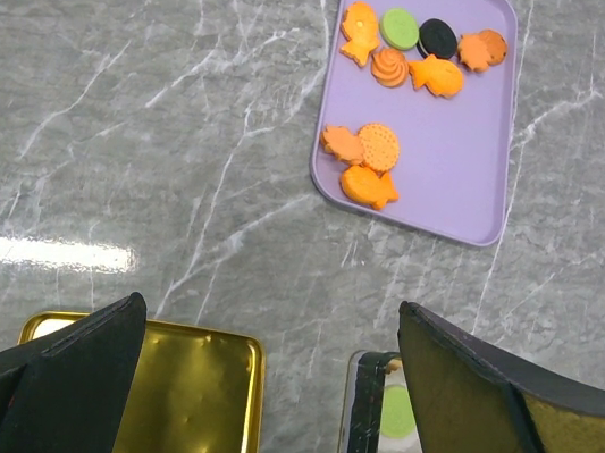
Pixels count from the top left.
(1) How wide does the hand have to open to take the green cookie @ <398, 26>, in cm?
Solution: 4 cm
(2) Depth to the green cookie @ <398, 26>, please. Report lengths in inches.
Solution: 18 in
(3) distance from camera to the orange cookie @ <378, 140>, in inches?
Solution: 17 in
